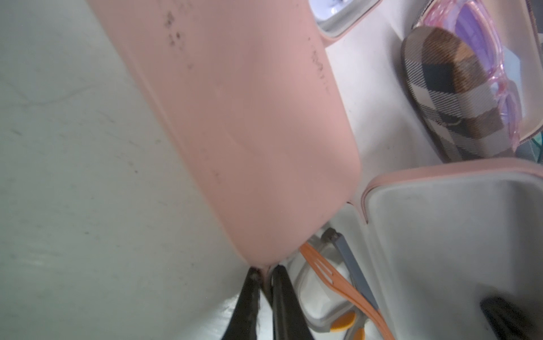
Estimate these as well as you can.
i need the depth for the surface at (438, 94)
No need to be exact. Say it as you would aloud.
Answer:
Twelve centimetres.
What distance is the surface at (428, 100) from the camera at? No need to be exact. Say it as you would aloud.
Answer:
Thirteen centimetres.
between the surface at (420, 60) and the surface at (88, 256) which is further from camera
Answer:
The surface at (420, 60).
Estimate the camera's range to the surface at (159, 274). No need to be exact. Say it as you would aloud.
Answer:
Eight centimetres.
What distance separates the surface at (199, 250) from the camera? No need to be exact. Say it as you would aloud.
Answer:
Nine centimetres.
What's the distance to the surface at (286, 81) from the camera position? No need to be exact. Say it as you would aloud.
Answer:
Eight centimetres.
